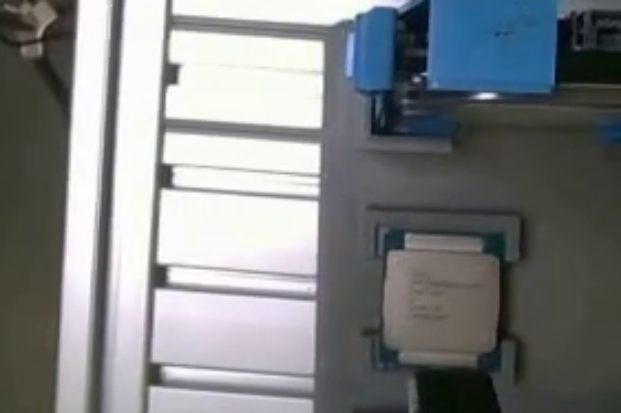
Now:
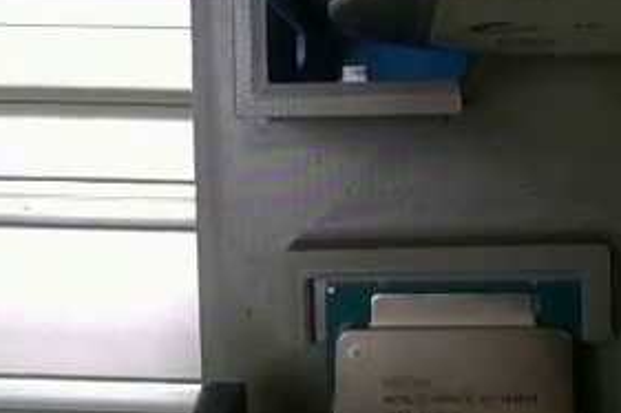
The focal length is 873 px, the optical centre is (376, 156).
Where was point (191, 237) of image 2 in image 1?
[313, 203]
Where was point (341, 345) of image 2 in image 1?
[389, 256]
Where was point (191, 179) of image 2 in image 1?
[317, 174]
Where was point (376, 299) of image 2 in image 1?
[407, 236]
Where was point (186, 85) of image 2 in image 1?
[318, 125]
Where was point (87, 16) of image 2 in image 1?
[267, 88]
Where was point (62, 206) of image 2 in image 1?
[248, 184]
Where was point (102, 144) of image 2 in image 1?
[271, 153]
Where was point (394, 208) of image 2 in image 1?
[418, 193]
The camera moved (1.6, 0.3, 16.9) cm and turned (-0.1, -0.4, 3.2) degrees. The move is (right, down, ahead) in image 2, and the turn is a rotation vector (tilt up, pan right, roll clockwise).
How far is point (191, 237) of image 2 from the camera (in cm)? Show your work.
Match in image 1: (313, 203)
Lens distortion: small
Corrected for the turn = (313, 203) rotated by (0.1, 0.4, -3.2) degrees = (322, 205)
Disparity in x = 322 - 191 = 131 px
Pixels from centre = 322 - 376 = -54 px
Depth = (focal length * move right - pixels from centre * move ahead) / disparity = (873 * 1.6 - (-54) * 16.9) / 131 = (1396.8 - (-912.6)) / 131 = 2309.4 / 131 = 17.6 cm
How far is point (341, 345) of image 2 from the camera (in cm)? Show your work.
Match in image 1: (389, 256)
Lens distortion: small
Corrected for the turn = (389, 256) rotated by (0.1, 0.4, -3.2) degrees = (401, 253)
Disparity in y = 253 - 345 = -92 px
Pixels from centre = 253 - 156 = 97 px
Depth = (focal length * move down - pixels from centre * move ahead) / disparity = (873 * 0.3 - 97 * 16.9) / (-92) = (261.9 - 1639.3) / (-92) = -1377.4 / (-92) = 15.0 cm
